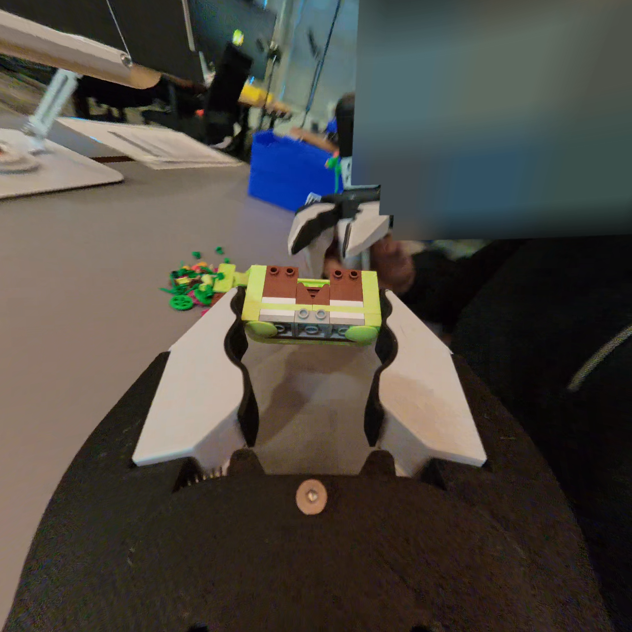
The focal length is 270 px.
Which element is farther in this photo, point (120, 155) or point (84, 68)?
point (120, 155)

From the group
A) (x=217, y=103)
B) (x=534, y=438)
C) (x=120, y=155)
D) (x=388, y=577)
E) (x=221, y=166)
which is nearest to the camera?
(x=388, y=577)

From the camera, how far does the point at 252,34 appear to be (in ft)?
14.484

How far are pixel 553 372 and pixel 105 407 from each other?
0.302 meters

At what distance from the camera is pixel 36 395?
0.149 meters

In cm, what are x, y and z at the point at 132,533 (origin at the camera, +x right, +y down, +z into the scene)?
(-3.2, 3.7, 4.6)

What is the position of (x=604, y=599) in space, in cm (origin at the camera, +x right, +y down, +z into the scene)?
(12.3, 12.1, 11.3)

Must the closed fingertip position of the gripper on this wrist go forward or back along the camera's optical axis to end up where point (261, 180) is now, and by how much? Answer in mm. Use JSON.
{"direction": "forward", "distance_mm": 353}

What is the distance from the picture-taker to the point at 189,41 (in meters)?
0.364

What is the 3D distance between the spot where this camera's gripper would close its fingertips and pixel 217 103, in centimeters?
241.6

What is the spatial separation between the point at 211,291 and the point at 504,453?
243 mm

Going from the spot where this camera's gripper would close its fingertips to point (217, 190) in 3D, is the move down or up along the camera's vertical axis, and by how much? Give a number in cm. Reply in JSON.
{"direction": "up", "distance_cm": 21.4}

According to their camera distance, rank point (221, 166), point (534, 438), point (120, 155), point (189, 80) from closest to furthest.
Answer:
point (534, 438)
point (189, 80)
point (120, 155)
point (221, 166)

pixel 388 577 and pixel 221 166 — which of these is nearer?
pixel 388 577

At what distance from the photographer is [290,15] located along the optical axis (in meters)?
4.993

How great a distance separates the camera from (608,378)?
0.527 feet

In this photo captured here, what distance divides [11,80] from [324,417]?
4.702 meters

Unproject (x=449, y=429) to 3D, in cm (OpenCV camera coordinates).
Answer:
(3.4, 2.9, 6.7)

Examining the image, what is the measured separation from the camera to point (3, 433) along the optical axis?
0.132 m

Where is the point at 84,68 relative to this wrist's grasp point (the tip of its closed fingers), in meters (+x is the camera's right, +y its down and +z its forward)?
(-0.233, -0.234, 0.114)

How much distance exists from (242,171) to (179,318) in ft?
1.813

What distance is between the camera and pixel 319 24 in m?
4.969

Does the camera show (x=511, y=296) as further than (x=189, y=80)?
No

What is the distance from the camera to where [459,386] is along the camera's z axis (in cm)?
7.8

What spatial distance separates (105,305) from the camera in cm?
21.1

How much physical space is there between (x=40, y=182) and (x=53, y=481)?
0.344 m

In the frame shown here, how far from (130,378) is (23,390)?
0.049 metres
